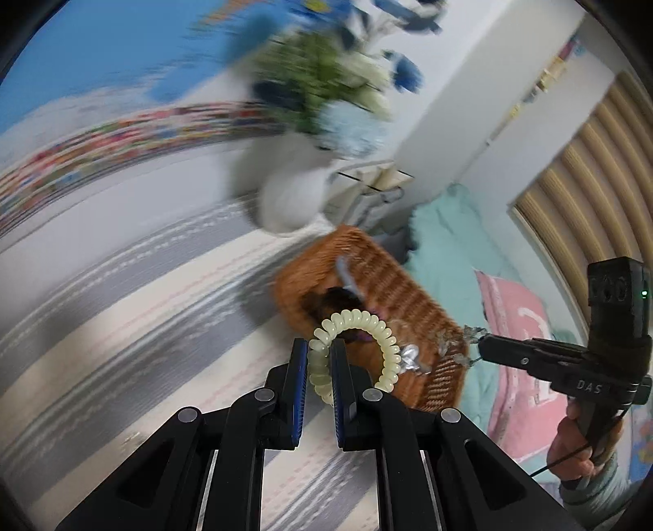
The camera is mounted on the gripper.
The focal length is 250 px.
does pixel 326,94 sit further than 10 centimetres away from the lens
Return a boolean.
True
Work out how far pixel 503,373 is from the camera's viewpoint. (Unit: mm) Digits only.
543
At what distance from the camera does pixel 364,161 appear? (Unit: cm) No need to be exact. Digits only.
61
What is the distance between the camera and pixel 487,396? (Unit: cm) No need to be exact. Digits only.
51
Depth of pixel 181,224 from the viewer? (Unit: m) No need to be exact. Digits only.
0.31
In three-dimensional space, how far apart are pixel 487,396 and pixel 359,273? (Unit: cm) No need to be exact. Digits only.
51
